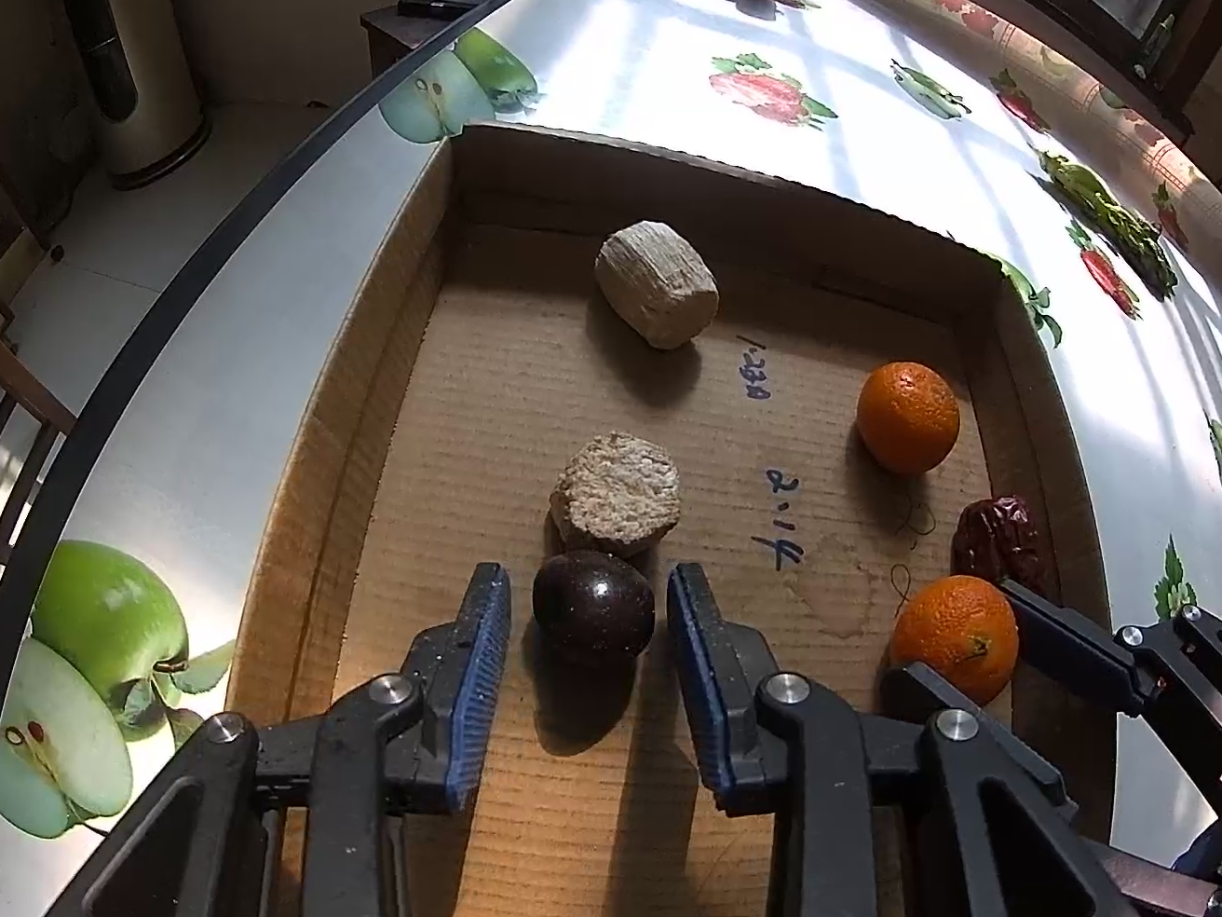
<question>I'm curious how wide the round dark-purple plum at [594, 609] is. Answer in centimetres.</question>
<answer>~2.5 cm.</answer>
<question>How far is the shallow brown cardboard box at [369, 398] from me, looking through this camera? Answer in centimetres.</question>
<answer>~12.9 cm.</answer>
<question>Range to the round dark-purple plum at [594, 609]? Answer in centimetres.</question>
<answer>~10.9 cm.</answer>
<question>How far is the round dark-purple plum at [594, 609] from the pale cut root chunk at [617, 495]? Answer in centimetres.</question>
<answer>~2.7 cm.</answer>
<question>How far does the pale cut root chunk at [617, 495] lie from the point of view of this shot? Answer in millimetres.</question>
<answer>~125 mm.</answer>
